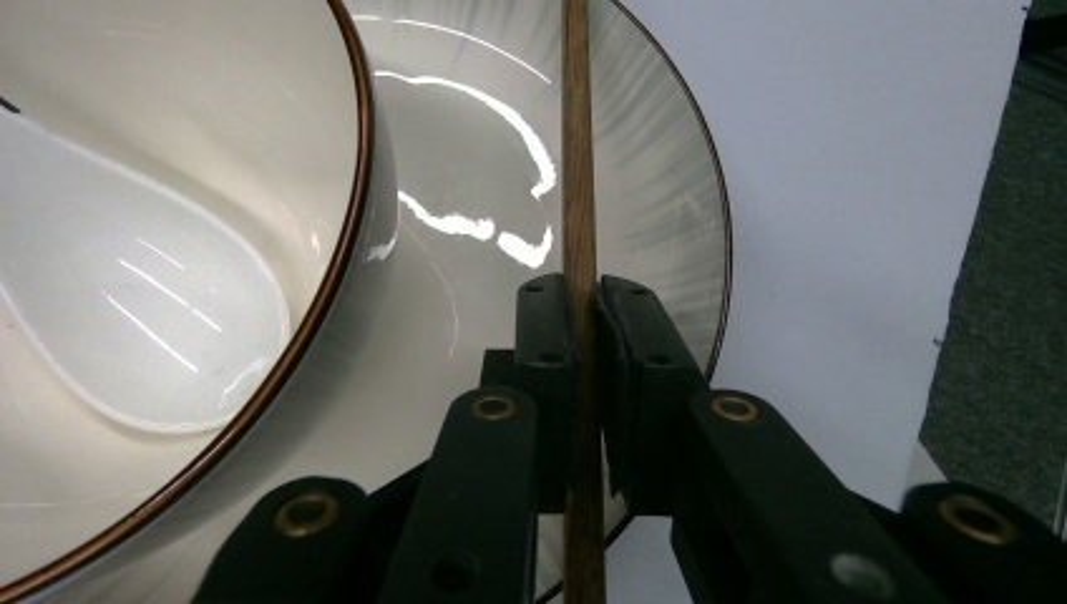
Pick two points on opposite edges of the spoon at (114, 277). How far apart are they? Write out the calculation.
Real size ≈ 3.9 cm
Endpoints: (60, 371), (163, 192)
Size in pixels = √((163 − 60)² + (371 − 192)²) = 207 px
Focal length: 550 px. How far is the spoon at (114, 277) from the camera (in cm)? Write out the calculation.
Depth = focal length × real size ÷ size in pixels = 550 × 3.9 ÷ 207 = 10.4 cm
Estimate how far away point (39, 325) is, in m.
0.10
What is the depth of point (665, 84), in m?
0.13
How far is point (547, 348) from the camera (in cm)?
8.0
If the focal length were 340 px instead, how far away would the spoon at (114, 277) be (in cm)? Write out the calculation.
Depth = focal length × real size ÷ size in pixels = 340 × 3.9 ÷ 207 = 6.4 cm
